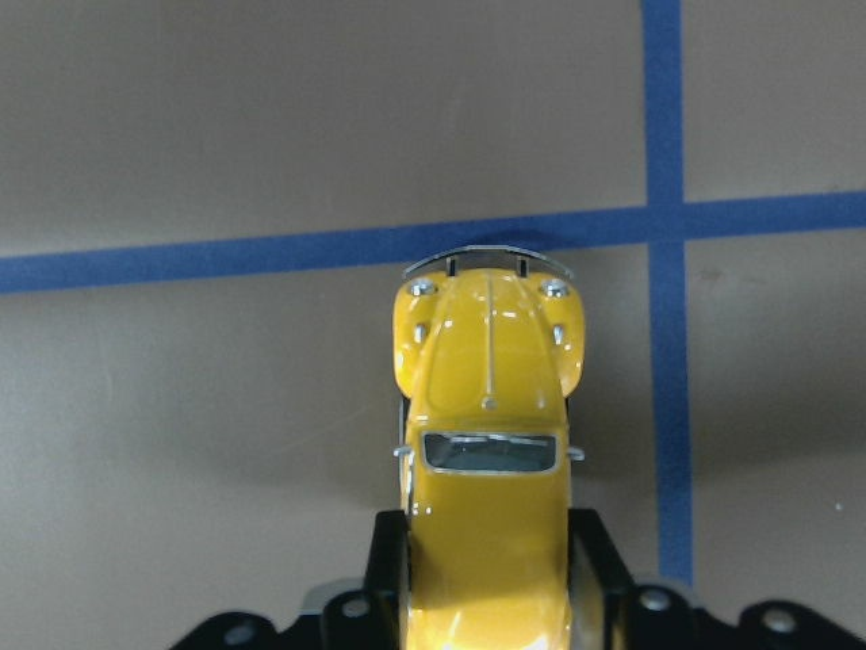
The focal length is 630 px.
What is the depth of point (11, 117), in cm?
17.1
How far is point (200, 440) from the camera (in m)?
0.183
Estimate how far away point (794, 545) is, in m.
0.186
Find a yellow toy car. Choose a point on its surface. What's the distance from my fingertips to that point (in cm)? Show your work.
Where the fingertips would meet: at (485, 552), depth: about 16.0 cm
Yellow toy car: at (489, 318), depth: about 14.8 cm
Ahead = object depth - fingertip depth = 14.8 - 16.0 = -1.2 cm
Right of the fingertips: about 0.0 cm
Down from the fingertips: about -5.9 cm
Total distance = sqrt(ahead^2 + right^2 + down^2) = sqrt((-1.2)^2 + 0.0^2 + (-5.9)^2) = 6.0 cm
